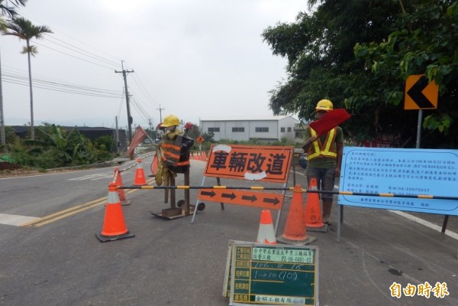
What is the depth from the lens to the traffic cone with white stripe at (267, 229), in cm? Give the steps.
Edge pixels: (267, 209), (265, 243)
True span parallel to the image plane ≈ 38.2 cm
Span in pixels = √((267 - 265)² + (243 - 209)²) = 34 px
Focal length ≈ 340 px
Depth = focal length · true span / span in pixels = 340 · 38.2 / 34 = 382.0 cm
